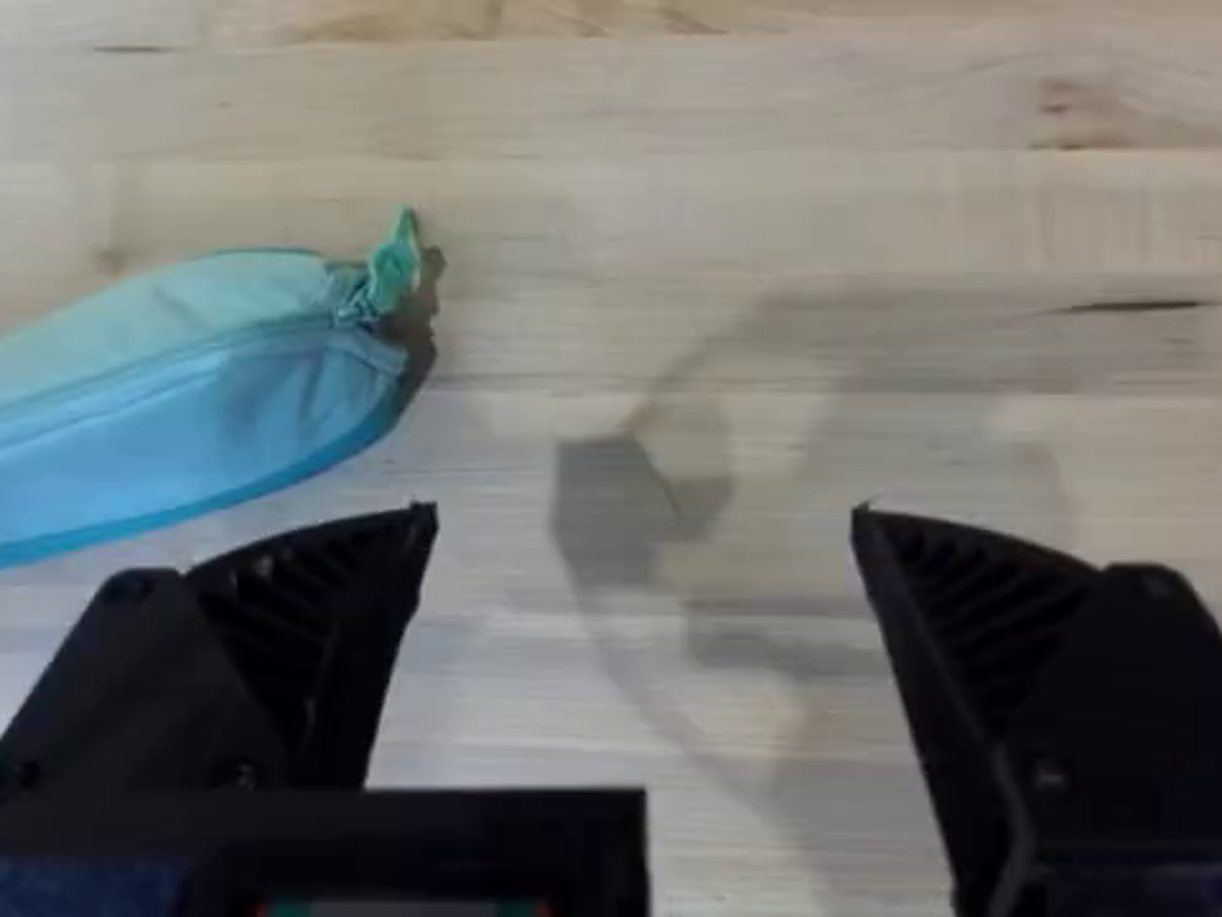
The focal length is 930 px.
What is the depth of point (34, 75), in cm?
38.2
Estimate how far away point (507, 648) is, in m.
0.38
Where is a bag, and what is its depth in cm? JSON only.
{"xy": [184, 393], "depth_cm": 30.6}
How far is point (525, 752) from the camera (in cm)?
38.2
